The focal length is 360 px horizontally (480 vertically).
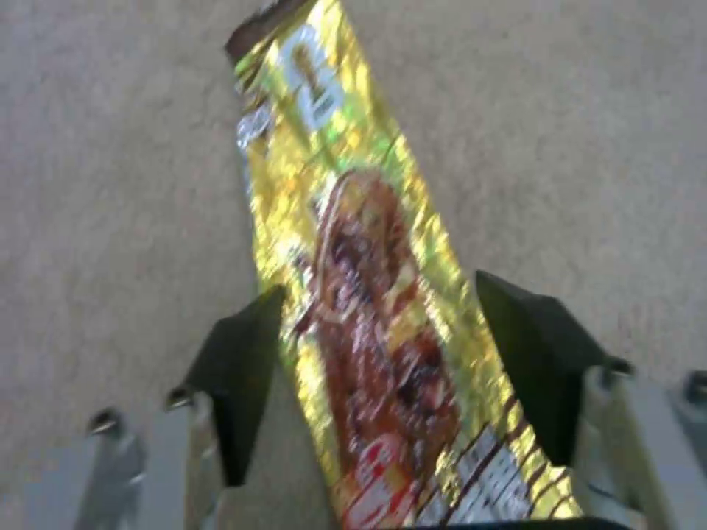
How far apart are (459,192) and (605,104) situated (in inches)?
4.55

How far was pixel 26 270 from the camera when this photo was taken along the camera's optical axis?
117 millimetres

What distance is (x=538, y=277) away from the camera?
0.527 ft

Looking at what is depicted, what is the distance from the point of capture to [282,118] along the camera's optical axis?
142mm

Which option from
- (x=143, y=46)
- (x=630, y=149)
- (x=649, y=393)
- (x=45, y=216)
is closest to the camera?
(x=649, y=393)

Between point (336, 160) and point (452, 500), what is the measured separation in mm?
97

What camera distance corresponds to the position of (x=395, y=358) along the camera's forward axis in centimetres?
12.5

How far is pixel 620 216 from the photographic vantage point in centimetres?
18.3

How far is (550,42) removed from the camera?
0.703 ft

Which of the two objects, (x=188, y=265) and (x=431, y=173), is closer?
(x=188, y=265)

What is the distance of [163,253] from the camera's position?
5.02 inches

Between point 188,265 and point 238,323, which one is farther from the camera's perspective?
point 188,265

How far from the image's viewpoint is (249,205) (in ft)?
0.460

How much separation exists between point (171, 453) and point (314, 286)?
0.228 feet

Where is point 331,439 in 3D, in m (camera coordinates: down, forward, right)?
(0.044, 0.118, -0.007)

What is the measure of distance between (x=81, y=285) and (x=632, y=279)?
0.755 ft

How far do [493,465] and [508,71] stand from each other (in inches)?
6.10

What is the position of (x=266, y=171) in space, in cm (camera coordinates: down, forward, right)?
(-2.6, 13.9, -3.3)

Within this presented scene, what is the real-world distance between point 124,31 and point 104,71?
0.059ft

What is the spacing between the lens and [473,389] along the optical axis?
0.127 metres

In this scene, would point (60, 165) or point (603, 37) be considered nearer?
point (60, 165)

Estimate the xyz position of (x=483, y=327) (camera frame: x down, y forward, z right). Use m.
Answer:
(0.019, 0.136, 0.049)

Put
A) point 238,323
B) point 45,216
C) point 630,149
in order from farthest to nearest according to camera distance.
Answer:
point 630,149 → point 45,216 → point 238,323
